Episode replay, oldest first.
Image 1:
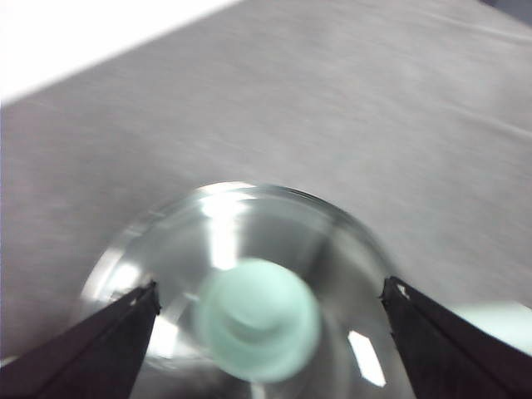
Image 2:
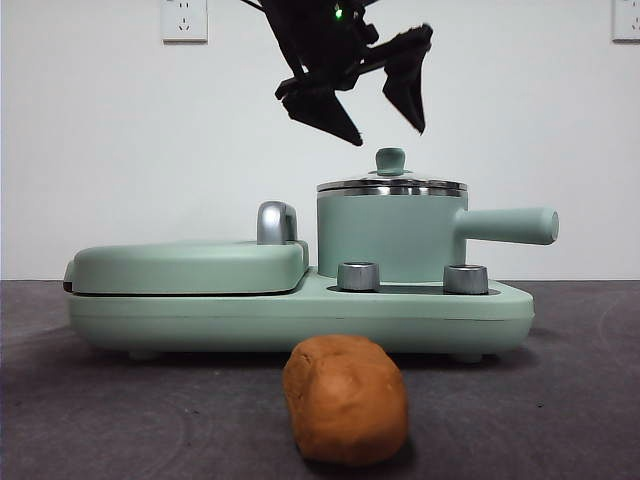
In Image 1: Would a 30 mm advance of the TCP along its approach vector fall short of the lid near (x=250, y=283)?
No.
